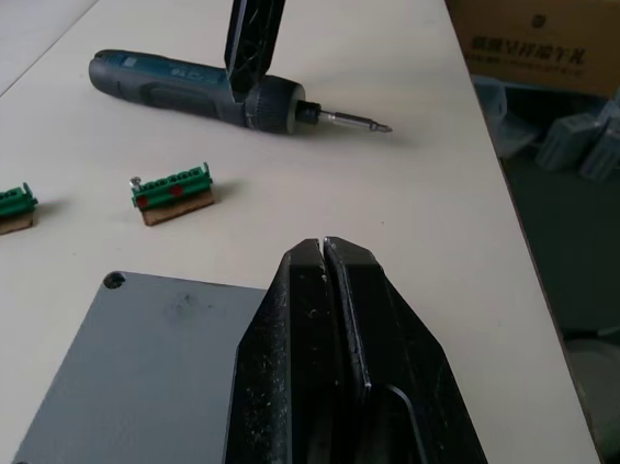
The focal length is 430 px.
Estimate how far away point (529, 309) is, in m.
0.218
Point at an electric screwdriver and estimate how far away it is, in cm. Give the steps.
Pixel: (148, 79)
Endpoints: (88, 67), (389, 127)
Size in pixels = √((389 − 88)² + (127 − 67)²) = 307 px
Actual size ≈ 23.3 cm
Depth = focal length × actual size / size in pixels = 430 × 23.3 / 307 = 32.6 cm
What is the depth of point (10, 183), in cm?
28.1
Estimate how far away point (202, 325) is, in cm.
15.0
